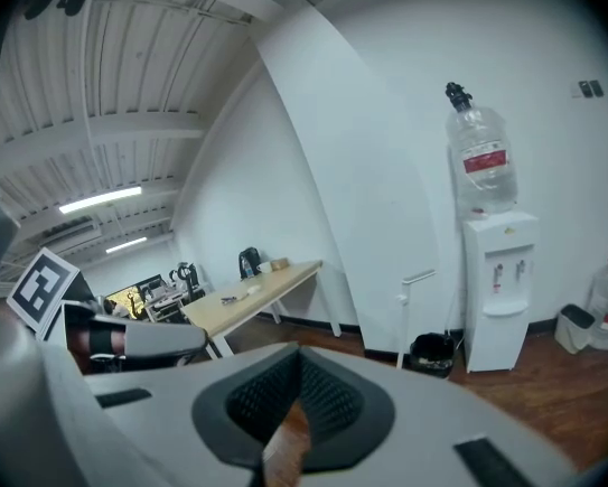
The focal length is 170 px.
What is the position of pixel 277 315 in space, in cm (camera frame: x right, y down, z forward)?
(-34.8, 93.5, 206.0)

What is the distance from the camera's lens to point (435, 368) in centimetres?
58.8

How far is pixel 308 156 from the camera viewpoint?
3.107ft

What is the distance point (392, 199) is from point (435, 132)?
491 mm

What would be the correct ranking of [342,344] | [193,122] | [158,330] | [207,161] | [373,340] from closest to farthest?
[158,330]
[373,340]
[342,344]
[193,122]
[207,161]

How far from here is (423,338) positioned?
75.7cm

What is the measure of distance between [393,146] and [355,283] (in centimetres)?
77.2

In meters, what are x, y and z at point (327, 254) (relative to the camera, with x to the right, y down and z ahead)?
(0.193, 0.091, 1.369)

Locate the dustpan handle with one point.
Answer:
(407, 308)

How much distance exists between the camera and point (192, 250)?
12.391 ft

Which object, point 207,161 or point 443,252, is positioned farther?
point 207,161

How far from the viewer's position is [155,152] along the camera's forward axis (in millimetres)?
1956

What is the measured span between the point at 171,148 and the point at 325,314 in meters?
3.304

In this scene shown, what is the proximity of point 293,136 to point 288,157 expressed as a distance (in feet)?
0.587

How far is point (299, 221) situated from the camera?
4.764ft

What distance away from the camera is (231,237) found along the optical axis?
2286 millimetres

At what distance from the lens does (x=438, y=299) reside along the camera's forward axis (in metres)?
0.708

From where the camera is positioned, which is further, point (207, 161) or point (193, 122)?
point (207, 161)
